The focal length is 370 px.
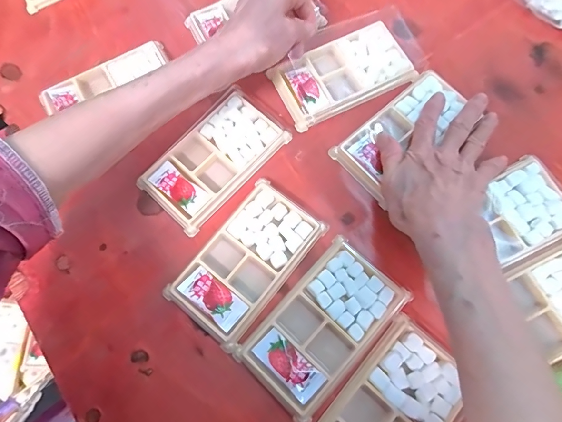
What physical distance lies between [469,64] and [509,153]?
0.352 feet

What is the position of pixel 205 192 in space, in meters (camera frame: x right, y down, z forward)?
(-0.072, -0.018, 0.354)

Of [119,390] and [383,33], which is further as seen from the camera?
[383,33]

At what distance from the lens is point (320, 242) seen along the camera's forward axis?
33.7cm

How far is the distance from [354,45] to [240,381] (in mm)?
343

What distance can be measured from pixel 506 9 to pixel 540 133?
15.5 cm

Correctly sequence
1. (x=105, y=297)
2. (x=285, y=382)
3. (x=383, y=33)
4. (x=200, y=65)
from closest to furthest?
(x=200, y=65)
(x=285, y=382)
(x=105, y=297)
(x=383, y=33)

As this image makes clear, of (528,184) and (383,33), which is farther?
(383,33)

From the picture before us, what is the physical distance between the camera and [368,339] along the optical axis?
0.30 m

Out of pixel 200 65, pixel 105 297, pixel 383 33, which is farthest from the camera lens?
pixel 383 33

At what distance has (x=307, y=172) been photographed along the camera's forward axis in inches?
14.17

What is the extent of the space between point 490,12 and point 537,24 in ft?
0.16

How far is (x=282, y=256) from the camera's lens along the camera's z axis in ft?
1.06

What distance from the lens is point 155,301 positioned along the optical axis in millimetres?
327

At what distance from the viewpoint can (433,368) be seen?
0.29 metres

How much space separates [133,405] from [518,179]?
0.39 metres

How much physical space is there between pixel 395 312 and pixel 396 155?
0.445 ft

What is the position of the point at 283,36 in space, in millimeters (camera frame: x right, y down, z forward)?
(2, -142, 301)

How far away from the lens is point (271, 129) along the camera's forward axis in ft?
1.18

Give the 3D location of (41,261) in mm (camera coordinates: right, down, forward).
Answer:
(-223, 47, 345)

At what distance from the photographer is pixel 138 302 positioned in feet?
1.07

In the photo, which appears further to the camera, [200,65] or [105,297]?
[105,297]

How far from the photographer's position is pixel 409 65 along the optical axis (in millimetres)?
374
